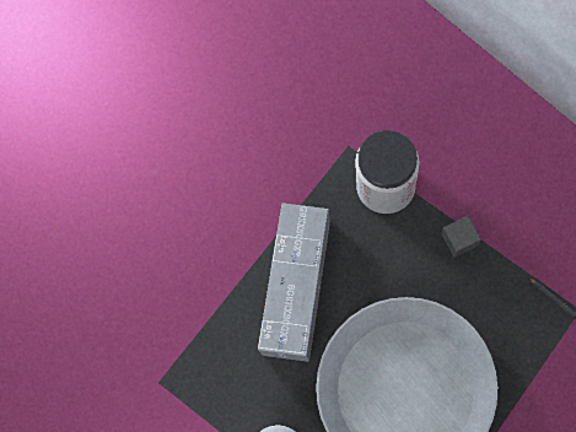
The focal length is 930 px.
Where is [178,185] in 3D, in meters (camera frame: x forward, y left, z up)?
(1.369, 0.158, 0.044)

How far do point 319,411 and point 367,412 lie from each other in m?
0.075

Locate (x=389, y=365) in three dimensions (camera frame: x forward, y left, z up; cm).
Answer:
(126.9, -14.0, -20.5)

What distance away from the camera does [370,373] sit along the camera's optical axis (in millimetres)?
1268

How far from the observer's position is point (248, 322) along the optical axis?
1.306 metres

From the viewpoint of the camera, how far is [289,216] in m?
1.275

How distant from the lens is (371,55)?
1.400 m

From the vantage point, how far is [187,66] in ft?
4.656

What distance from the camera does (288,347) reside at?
1227mm

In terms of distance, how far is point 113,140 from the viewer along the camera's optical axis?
139.6cm

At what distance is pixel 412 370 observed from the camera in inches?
49.77

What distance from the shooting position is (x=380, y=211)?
131.9 centimetres

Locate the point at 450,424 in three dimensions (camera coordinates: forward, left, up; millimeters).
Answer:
(1240, -219, -281)
